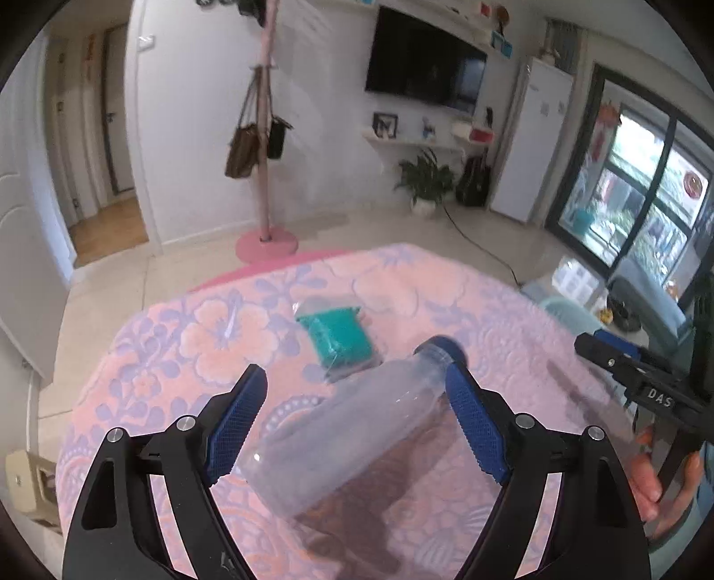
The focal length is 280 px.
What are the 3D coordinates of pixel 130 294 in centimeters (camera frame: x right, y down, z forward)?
(-127.3, -0.1, 114.3)

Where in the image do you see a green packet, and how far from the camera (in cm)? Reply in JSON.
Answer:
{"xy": [339, 335], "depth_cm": 20.3}

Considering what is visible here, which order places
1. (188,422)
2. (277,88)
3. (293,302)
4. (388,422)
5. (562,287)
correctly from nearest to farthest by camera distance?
(188,422) < (388,422) < (293,302) < (562,287) < (277,88)

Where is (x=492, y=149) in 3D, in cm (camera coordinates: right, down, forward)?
(134.0, -143.9, 221.3)

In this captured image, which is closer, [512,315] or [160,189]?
[512,315]

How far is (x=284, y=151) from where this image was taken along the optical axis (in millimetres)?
1437

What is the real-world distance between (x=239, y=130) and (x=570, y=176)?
123.64 inches

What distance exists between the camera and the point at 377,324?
0.812 ft

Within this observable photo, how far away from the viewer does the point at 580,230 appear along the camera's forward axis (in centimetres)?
264.4

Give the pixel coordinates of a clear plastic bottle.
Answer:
(357,437)

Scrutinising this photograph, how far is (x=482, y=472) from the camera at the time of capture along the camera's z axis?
157mm

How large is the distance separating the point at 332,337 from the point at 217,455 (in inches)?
5.67

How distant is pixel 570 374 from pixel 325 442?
0.902 ft

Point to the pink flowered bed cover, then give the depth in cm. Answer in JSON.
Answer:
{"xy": [201, 339], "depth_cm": 20.7}

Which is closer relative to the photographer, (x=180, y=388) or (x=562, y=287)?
(x=180, y=388)

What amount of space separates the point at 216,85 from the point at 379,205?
147.5 cm

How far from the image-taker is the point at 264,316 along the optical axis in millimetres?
235

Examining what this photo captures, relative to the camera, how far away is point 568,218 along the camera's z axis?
2657 mm

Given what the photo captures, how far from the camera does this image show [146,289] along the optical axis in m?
1.185

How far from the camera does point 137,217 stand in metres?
1.727
